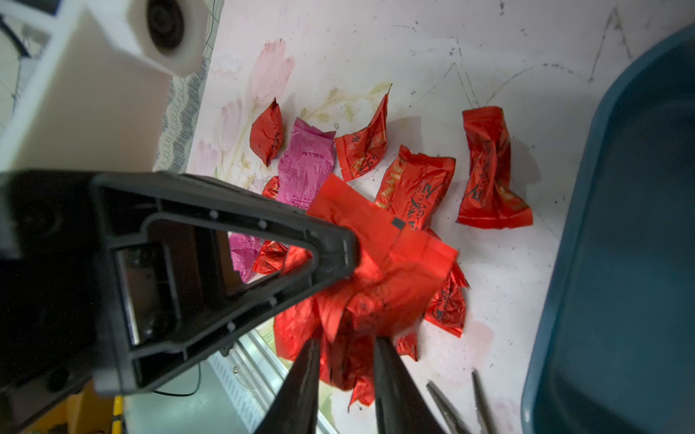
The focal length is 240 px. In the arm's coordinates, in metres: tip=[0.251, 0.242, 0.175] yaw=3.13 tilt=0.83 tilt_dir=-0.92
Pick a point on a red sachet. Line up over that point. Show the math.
Red sachet: at (493, 208)
Spot straight below the gripper: (345, 351)
Error right in the picture ≈ 0.047 m
Error up in the picture ≈ 0.069 m
Picture right, in the arm's axes = (cos(yaw), sin(yaw)) = (cos(3.13), sin(3.13)) = (-1.000, 0.012)
Picture up, in the arm's axes = (-sin(yaw), cos(yaw)) = (-0.012, -1.000)
Move = error right × picture right + error up × picture up = 0.047 × (-1.000, 0.012) + 0.069 × (-0.012, -1.000) = (-0.048, -0.068) m
Goal = tip + move = (0.251, 0.242) + (-0.048, -0.068) = (0.203, 0.174) m
Distance to move = √((-0.048)² + (-0.068)²) = 0.083 m
Lined up before the move (within 0.02 m)? 0.083 ≥ 0.02, so no
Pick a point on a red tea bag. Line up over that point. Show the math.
Red tea bag: at (266, 139)
Spot straight below the gripper: (345, 351)
Error right in the picture ≈ -0.231 m
Error up in the picture ≈ 0.191 m
Picture right, in the arm's axes = (cos(yaw), sin(yaw)) = (cos(3.13), sin(3.13)) = (-1.000, 0.012)
Picture up, in the arm's axes = (-sin(yaw), cos(yaw)) = (-0.012, -1.000)
Move = error right × picture right + error up × picture up = -0.231 × (-1.000, 0.012) + 0.191 × (-0.012, -1.000) = (0.229, -0.194) m
Goal = tip + move = (0.251, 0.242) + (0.229, -0.194) = (0.480, 0.048) m
Distance to move = √(0.229² + (-0.194)²) = 0.300 m
Lined up before the move (within 0.02 m)? 0.300 ≥ 0.02, so no
